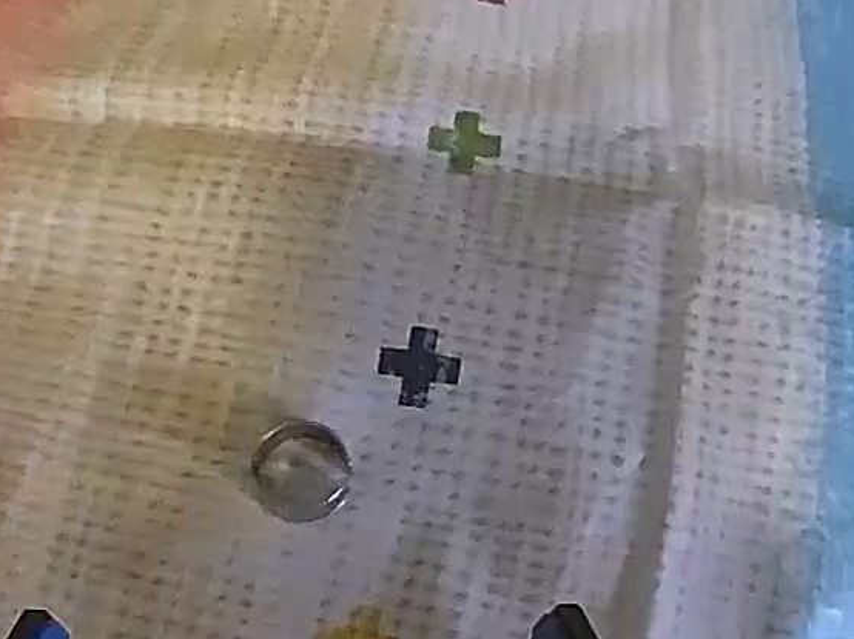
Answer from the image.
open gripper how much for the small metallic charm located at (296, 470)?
2.0 centimetres
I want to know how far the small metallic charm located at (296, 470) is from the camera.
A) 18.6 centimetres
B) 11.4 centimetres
A) 18.6 centimetres
